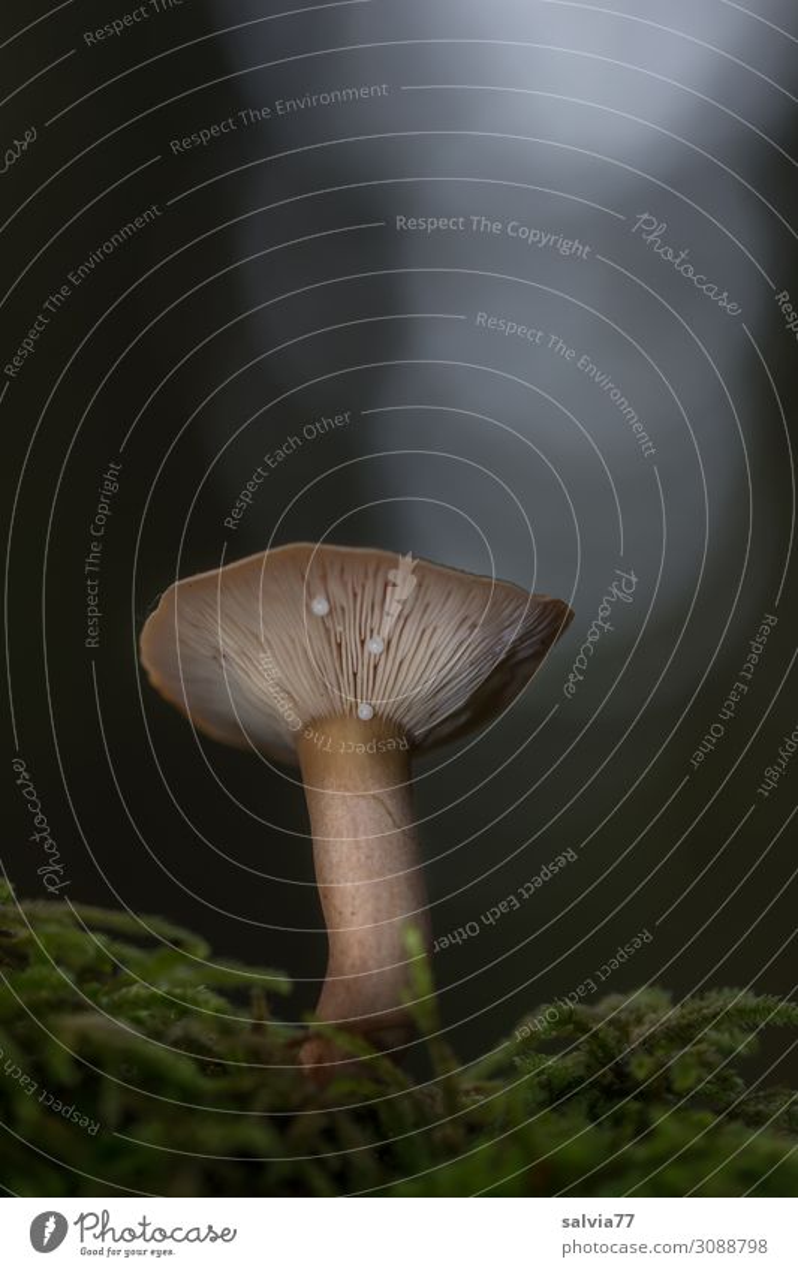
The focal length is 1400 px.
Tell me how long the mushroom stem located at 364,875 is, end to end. About 39 millimeters.
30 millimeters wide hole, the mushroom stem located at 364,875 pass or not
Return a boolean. True
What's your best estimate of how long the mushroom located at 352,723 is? About 61 millimeters.
